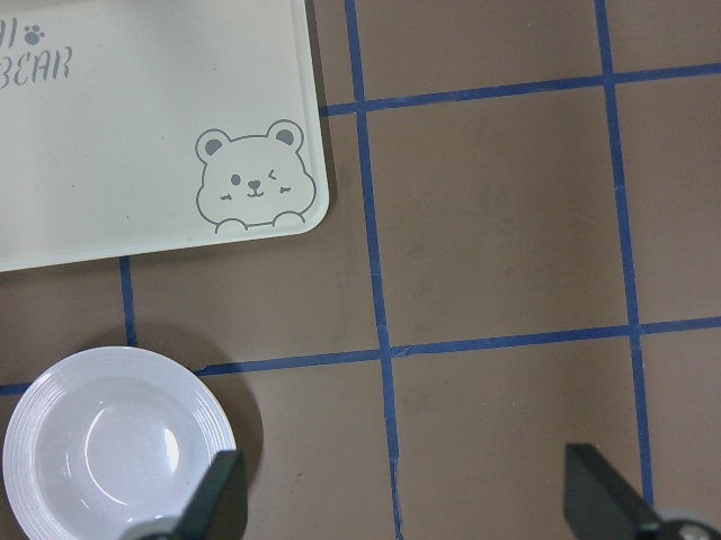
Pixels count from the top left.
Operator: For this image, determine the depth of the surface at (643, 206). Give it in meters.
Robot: About 0.494 meters from the camera.
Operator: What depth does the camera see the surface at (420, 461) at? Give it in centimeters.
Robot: About 50.4 centimeters from the camera.
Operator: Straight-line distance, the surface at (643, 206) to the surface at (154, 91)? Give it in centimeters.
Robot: It comes to 48.0 centimeters.
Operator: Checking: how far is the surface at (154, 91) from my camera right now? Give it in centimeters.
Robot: I'd say 50.7 centimeters.
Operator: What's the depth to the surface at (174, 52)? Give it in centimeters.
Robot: The surface at (174, 52) sits about 50.6 centimeters away.
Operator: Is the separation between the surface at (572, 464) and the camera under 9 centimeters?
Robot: no
